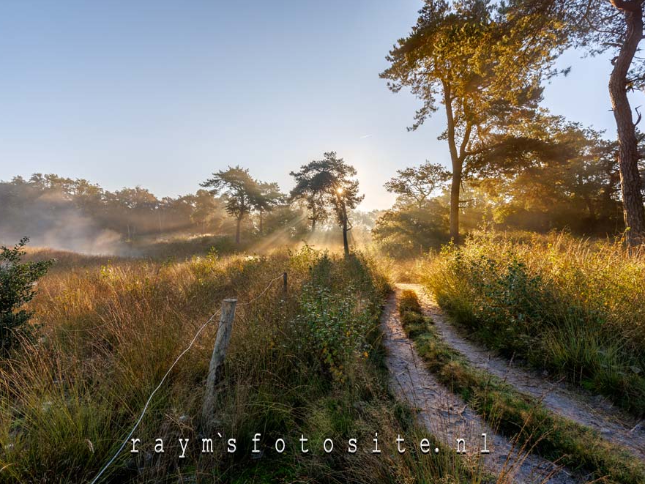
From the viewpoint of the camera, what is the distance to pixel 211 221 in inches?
1955

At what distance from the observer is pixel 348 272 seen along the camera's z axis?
9198 mm

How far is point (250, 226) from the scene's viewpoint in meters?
46.0

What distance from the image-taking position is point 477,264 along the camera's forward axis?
249 inches

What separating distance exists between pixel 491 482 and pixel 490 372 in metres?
2.15

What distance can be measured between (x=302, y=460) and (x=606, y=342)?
14.3 ft

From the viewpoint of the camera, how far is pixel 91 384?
2.59 meters

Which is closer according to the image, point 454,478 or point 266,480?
point 454,478

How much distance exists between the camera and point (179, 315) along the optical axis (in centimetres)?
415

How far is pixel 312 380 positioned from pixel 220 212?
5793cm

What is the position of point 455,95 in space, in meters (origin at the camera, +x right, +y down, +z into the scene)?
(7.48, -8.31, 14.24)

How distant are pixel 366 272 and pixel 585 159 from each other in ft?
77.4

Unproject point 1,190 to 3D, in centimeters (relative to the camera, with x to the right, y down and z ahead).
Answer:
(-5777, -913, 4032)

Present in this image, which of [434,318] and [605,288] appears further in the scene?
[434,318]

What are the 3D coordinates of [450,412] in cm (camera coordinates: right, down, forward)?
(145, 196, 286)

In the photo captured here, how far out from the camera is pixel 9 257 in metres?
3.51

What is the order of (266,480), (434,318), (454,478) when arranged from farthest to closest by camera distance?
(434,318), (266,480), (454,478)

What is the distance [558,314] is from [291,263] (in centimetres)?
782

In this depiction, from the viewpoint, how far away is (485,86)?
13344mm

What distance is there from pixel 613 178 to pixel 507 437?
90.8ft

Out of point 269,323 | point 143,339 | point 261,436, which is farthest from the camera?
point 269,323

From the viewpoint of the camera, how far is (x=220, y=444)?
2.24 meters

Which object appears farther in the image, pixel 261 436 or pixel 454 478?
pixel 261 436
